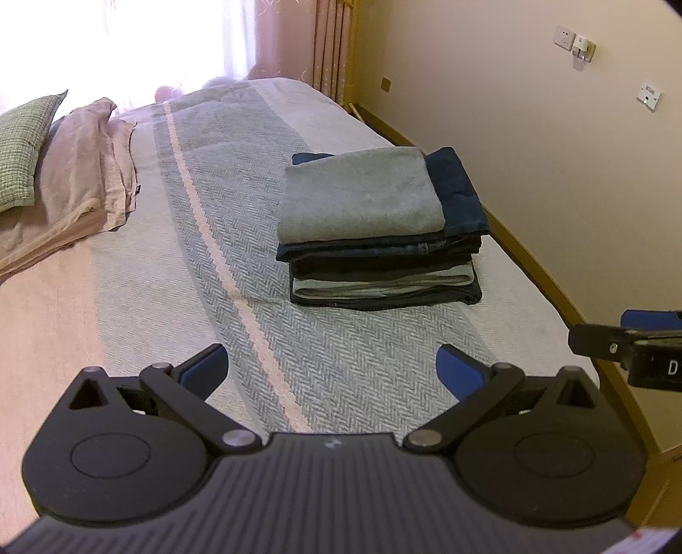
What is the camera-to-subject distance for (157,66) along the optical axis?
1.11m

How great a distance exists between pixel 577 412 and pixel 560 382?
19 mm

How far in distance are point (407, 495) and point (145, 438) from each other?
0.06m

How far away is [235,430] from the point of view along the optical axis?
0.07 m

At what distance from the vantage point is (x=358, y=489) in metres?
0.05

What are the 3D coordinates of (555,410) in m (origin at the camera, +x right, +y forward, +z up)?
(0.059, 0.065, -0.034)

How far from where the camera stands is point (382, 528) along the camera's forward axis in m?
0.04

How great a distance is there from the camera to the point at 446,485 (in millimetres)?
50

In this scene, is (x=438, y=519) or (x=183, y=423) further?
(x=183, y=423)

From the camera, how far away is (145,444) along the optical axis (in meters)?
0.06

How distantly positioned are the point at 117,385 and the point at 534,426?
0.12m

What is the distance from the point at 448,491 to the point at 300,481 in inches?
1.13

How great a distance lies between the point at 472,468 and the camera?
0.173 feet

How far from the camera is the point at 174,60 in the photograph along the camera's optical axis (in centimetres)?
114.4

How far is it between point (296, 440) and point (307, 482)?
0.01 m

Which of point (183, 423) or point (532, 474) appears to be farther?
point (183, 423)

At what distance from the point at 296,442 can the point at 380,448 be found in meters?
0.02

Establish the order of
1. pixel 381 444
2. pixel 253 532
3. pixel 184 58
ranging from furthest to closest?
pixel 184 58 → pixel 381 444 → pixel 253 532

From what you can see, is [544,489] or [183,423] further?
[183,423]

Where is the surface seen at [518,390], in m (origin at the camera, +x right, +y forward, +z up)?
(0.057, 0.083, -0.033)

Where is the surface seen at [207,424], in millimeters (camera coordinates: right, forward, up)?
(-32, 68, -35)

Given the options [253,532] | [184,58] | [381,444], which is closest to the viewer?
[253,532]

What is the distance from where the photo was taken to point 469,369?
0.353 feet
